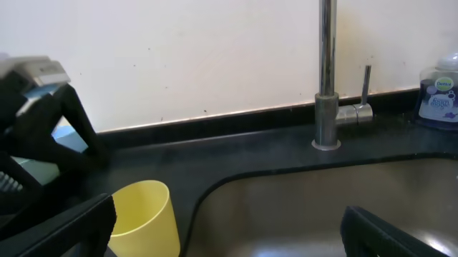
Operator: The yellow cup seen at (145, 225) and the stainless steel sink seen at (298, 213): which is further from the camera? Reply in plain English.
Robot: The stainless steel sink is farther.
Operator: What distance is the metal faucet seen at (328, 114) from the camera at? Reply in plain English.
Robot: I'd estimate 0.368 meters.
